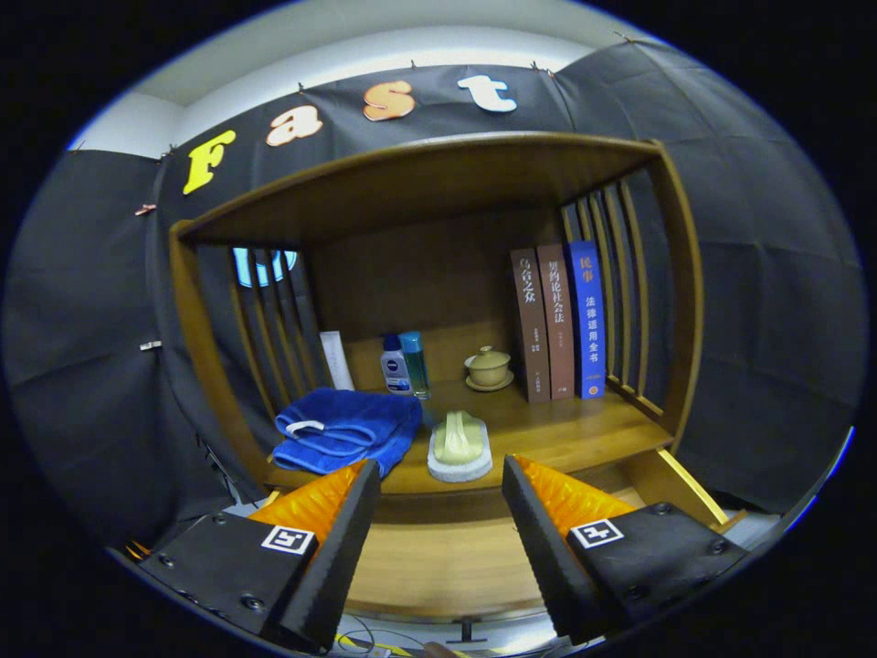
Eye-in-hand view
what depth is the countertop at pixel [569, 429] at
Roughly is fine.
35 cm
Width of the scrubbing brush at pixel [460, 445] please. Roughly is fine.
7 cm
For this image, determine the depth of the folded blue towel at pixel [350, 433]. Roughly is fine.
34 cm
